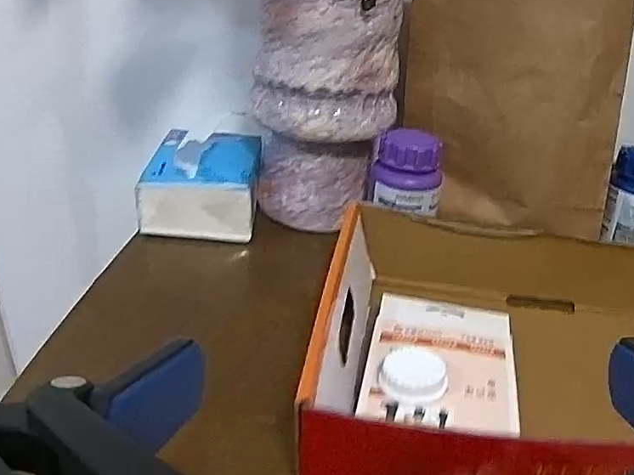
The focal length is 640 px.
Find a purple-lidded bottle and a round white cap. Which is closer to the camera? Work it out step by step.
Purple-lidded bottle: at (406, 173), depth ≈ 53.3 cm
Round white cap: at (413, 373), depth ≈ 35.7 cm
Compare the depths: 35.7 < 53.3
Answer: round white cap
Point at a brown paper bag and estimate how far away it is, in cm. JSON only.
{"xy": [519, 97], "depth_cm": 55.0}
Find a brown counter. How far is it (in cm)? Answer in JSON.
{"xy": [209, 301], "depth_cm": 45.7}
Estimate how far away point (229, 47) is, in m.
0.627
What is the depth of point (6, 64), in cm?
64.5
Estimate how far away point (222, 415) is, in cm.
35.1
